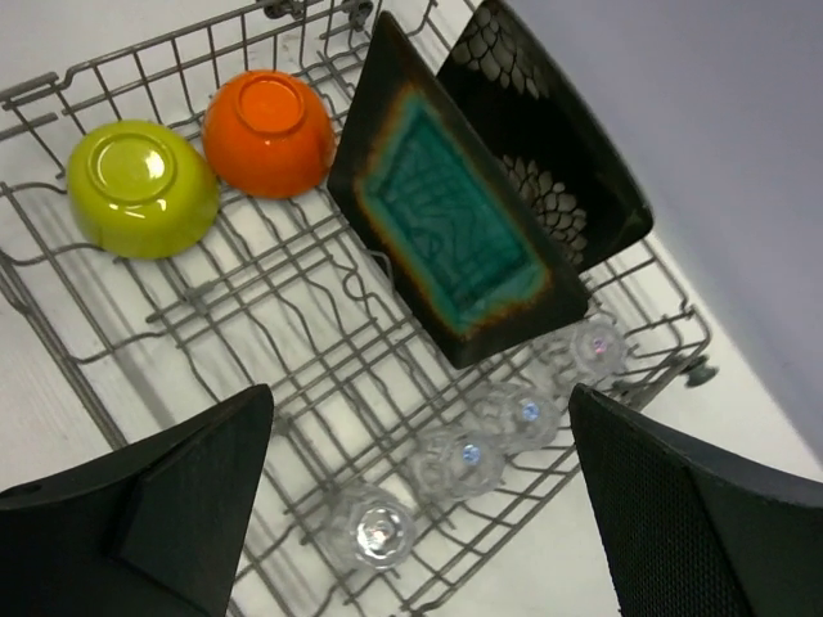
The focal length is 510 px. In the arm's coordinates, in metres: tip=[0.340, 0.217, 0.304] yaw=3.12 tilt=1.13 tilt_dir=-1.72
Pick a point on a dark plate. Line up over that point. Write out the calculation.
Dark plate: pixel (418, 187)
Spot straight below the gripper: (332, 418)
Gap right in the picture ≈ 0.044 m
Gap up in the picture ≈ 0.156 m
Picture right, in the arm's axes = (cos(yaw), sin(yaw)) = (cos(3.12), sin(3.12)) = (-1.000, 0.022)
Picture up, in the arm's axes = (-sin(yaw), cos(yaw)) = (-0.022, -1.000)
Move = gap right × picture right + gap up × picture up = 0.044 × (-1.000, 0.022) + 0.156 × (-0.022, -1.000) = (-0.047, -0.155) m
Target = tip + move = (0.340, 0.217) + (-0.047, -0.155) = (0.293, 0.062) m
Length of the move = √((-0.047)² + (-0.155)²) = 0.162 m
Lined up to begin with (within 0.02 m)? 0.162 ≥ 0.02, so no
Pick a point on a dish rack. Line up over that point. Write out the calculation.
Dish rack: pixel (280, 302)
Spot straight below the gripper: (332, 418)
Gap right in the picture ≈ -0.048 m
Gap up in the picture ≈ 0.098 m
Picture right, in the arm's axes = (cos(yaw), sin(yaw)) = (cos(3.12), sin(3.12)) = (-1.000, 0.022)
Picture up, in the arm's axes = (-sin(yaw), cos(yaw)) = (-0.022, -1.000)
Move = gap right × picture right + gap up × picture up = -0.048 × (-1.000, 0.022) + 0.098 × (-0.022, -1.000) = (0.046, -0.099) m
Target = tip + move = (0.340, 0.217) + (0.046, -0.099) = (0.386, 0.118) m
Length of the move = √(0.046² + (-0.099)²) = 0.109 m
Lined up to begin with (within 0.02 m)? 0.109 ≥ 0.02, so no
